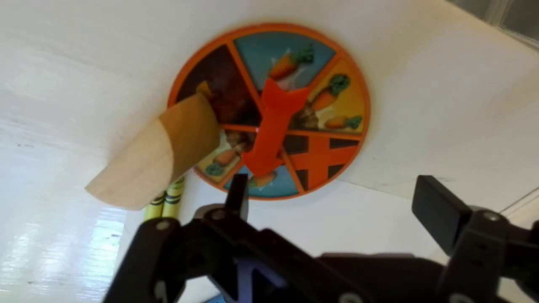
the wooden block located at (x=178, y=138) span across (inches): 1.0
